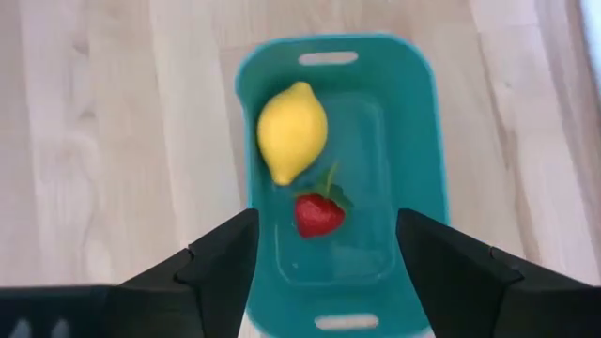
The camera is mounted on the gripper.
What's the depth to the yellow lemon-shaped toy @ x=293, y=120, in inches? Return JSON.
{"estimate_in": 6.9}

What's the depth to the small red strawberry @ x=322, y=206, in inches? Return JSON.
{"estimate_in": 7.1}

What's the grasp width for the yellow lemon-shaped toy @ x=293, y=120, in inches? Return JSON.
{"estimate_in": 1.8}

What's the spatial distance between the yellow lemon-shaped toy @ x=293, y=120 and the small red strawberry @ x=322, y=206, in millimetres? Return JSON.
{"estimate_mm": 53}

